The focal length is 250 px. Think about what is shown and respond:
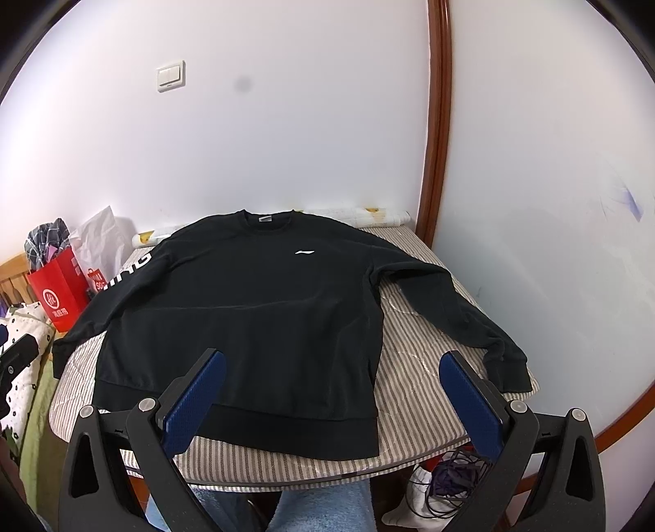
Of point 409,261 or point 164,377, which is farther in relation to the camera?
point 409,261

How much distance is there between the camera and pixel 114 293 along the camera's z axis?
450 mm

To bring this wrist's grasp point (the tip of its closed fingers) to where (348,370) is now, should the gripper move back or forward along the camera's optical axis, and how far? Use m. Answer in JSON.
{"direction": "forward", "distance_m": 0.158}

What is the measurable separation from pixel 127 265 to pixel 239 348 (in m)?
0.51

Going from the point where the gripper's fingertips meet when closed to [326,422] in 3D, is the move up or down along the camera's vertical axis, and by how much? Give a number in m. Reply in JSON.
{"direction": "down", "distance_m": 0.120}

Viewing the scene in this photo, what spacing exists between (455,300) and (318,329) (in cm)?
23.6

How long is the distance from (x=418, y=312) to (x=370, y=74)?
1.998 ft

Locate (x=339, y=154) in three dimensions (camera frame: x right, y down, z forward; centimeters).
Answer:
(1.8, -34.2, 62.7)

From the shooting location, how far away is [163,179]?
1.898ft

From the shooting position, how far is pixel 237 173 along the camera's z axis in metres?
0.62

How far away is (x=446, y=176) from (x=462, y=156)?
8.1 cm

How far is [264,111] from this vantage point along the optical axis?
536mm

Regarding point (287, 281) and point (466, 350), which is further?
point (287, 281)

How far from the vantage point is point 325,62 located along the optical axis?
1.566 feet

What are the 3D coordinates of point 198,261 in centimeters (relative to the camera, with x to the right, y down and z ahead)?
(-32.3, -4.9, 55.4)

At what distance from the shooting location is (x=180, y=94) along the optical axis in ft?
1.51

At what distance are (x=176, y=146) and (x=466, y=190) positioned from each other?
2.519 feet

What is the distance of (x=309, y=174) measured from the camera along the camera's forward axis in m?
0.65

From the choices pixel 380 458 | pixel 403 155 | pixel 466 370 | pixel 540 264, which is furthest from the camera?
pixel 403 155

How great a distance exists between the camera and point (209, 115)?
1.684ft

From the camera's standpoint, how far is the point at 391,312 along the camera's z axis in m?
0.44

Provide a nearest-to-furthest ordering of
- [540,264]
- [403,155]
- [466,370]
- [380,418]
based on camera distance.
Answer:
[466,370] < [380,418] < [540,264] < [403,155]

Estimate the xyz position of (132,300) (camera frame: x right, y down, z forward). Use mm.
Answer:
(-435, 40, 429)

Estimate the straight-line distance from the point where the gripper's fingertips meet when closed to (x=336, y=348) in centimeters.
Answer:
20.1

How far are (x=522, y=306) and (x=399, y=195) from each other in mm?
463

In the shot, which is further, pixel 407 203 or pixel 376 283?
pixel 407 203

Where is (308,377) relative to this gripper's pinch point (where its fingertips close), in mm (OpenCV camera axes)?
(-31, 80, 168)
